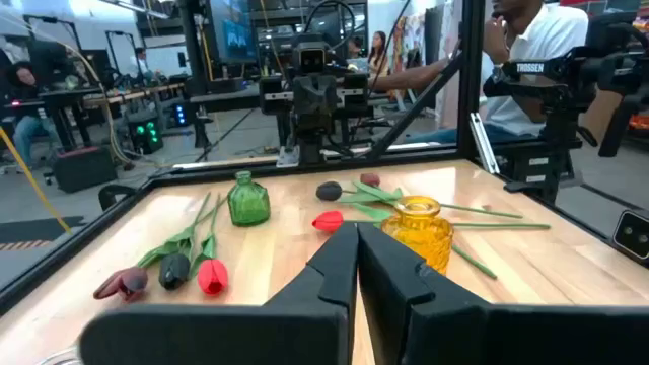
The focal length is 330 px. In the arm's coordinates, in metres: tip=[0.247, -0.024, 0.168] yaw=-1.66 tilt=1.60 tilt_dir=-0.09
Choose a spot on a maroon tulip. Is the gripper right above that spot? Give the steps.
Maroon tulip: pixel (127, 280)
Where the gripper would land: below the image
Offset right in the image: about -0.253 m
Offset up in the image: about 0.220 m
Image right, in the arm's axes = (cos(yaw), sin(yaw)) = (cos(-1.66), sin(-1.66)) = (-0.089, -0.996)
Image up, in the arm's axes = (-sin(yaw), cos(yaw)) = (0.996, -0.089)
Move = offset right * image right + offset up * image up = -0.253 * (-0.089, -0.996) + 0.220 * (0.996, -0.089) = (0.242, 0.232) m
Goal = tip + move = (0.247, -0.024) + (0.242, 0.232) = (0.489, 0.208) m
Length of the move = sqrt(0.242^2 + 0.232^2) = 0.335 m
Lined up (within 0.02 m)? 0.335 >= 0.02, so no
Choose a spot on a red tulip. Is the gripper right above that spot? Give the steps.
Red tulip: pixel (213, 272)
Where the gripper would land: below the image
Offset right in the image: about -0.155 m
Offset up in the image: about 0.228 m
Image right, in the arm's axes = (cos(yaw), sin(yaw)) = (cos(-1.66), sin(-1.66)) = (-0.089, -0.996)
Image up, in the arm's axes = (-sin(yaw), cos(yaw)) = (0.996, -0.089)
Move = offset right * image right + offset up * image up = -0.155 * (-0.089, -0.996) + 0.228 * (0.996, -0.089) = (0.241, 0.134) m
Goal = tip + move = (0.247, -0.024) + (0.241, 0.134) = (0.488, 0.110) m
Length of the move = sqrt(0.241^2 + 0.134^2) = 0.276 m
Lined up (within 0.02 m)? 0.276 >= 0.02, so no
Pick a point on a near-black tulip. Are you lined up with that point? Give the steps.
Near-black tulip: pixel (174, 265)
Where the gripper would land: below the image
Offset right in the image: about -0.209 m
Offset up in the image: about 0.247 m
Image right, in the arm's axes = (cos(yaw), sin(yaw)) = (cos(-1.66), sin(-1.66)) = (-0.089, -0.996)
Image up, in the arm's axes = (-sin(yaw), cos(yaw)) = (0.996, -0.089)
Move = offset right * image right + offset up * image up = -0.209 * (-0.089, -0.996) + 0.247 * (0.996, -0.089) = (0.265, 0.186) m
Goal = tip + move = (0.247, -0.024) + (0.265, 0.186) = (0.512, 0.162) m
Length of the move = sqrt(0.265^2 + 0.186^2) = 0.324 m
Lined up (within 0.02 m)? 0.324 >= 0.02, so no
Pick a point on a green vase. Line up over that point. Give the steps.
Green vase: pixel (248, 203)
Where the gripper would land: below the image
Offset right in the image: about -0.149 m
Offset up in the image: about 0.392 m
Image right, in the arm's axes = (cos(yaw), sin(yaw)) = (cos(-1.66), sin(-1.66)) = (-0.089, -0.996)
Image up, in the arm's axes = (-sin(yaw), cos(yaw)) = (0.996, -0.089)
Move = offset right * image right + offset up * image up = -0.149 * (-0.089, -0.996) + 0.392 * (0.996, -0.089) = (0.404, 0.114) m
Goal = tip + move = (0.247, -0.024) + (0.404, 0.114) = (0.651, 0.090) m
Length of the move = sqrt(0.404^2 + 0.114^2) = 0.420 m
Lined up before the move (within 0.02 m)? 0.420 >= 0.02, so no
